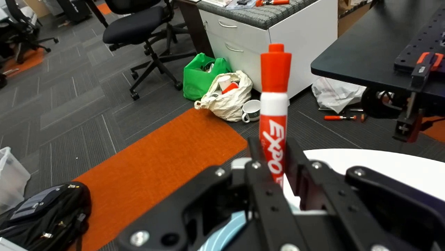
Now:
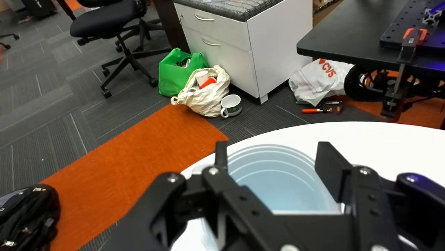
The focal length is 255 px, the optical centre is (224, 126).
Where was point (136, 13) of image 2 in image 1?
[163, 19]
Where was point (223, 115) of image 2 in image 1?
[244, 120]
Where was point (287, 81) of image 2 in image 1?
[310, 86]
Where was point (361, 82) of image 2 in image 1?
[378, 99]
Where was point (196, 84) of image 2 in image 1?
[218, 89]
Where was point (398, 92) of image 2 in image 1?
[410, 117]
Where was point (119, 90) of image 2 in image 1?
[146, 93]
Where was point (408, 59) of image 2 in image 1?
[419, 88]
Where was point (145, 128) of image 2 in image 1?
[169, 131]
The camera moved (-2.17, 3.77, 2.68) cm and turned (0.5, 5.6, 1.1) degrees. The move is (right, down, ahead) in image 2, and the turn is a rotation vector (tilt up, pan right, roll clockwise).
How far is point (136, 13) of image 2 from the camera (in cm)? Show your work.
In image 1: (163, 19)
Lens distortion: small
Corrected for the turn = (163, 19) rotated by (-0.5, -5.6, -1.1) degrees = (134, 20)
Shift in y = 20 - 13 = 7 px, too small to triangulate
Depth by eye: about 176.0 cm
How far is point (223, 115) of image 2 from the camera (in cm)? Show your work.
In image 1: (244, 120)
Lens distortion: small
Corrected for the turn = (244, 120) rotated by (-0.5, -5.6, -1.1) degrees = (219, 122)
Shift in y = 122 - 115 = 7 px, too small to triangulate
Depth by eye: about 142.9 cm
